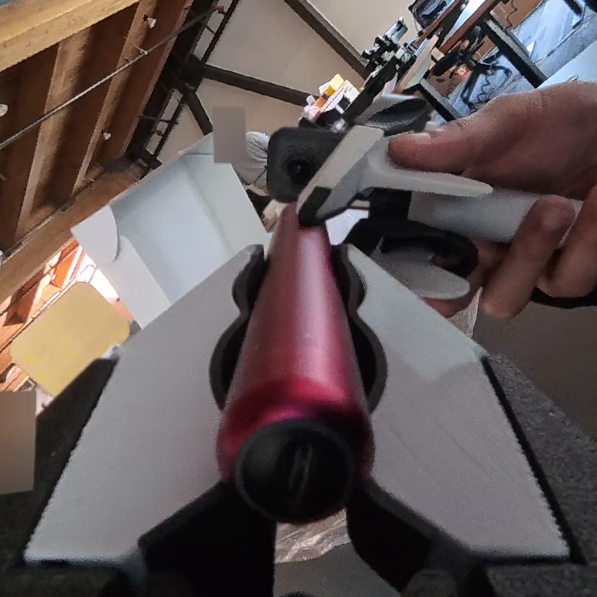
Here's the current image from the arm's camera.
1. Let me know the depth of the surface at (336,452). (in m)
The depth is 0.064 m.
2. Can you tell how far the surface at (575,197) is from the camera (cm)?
Maybe 24.5 cm.
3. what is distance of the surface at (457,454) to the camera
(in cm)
7.5 cm from the camera.
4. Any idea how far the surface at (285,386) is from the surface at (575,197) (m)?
Best guess: 0.231 m.
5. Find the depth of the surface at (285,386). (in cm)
The camera is 6.5 cm from the surface at (285,386).
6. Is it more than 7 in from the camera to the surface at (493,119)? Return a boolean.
True
